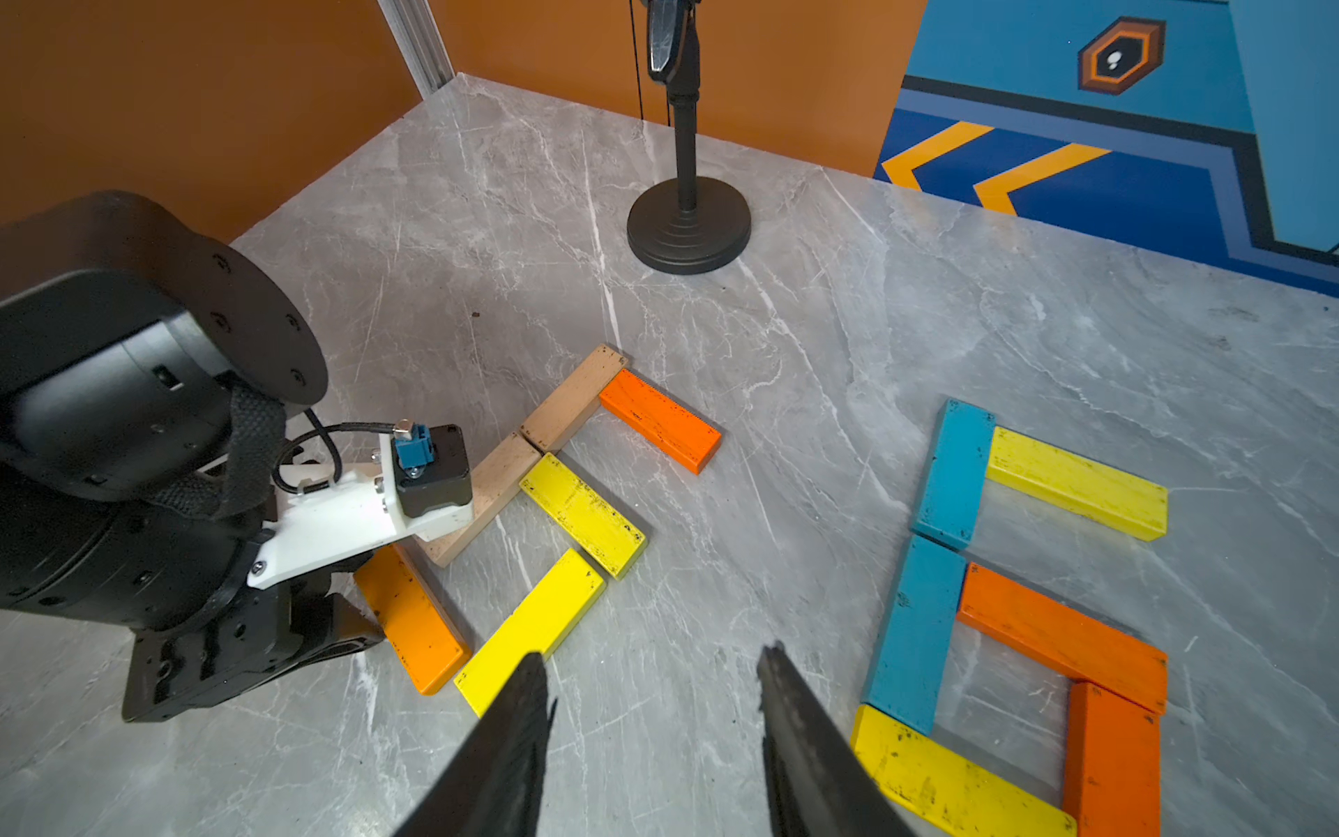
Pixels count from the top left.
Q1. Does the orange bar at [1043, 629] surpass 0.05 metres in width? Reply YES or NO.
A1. NO

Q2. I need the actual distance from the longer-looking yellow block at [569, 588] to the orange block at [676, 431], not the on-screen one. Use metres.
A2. 0.116 metres

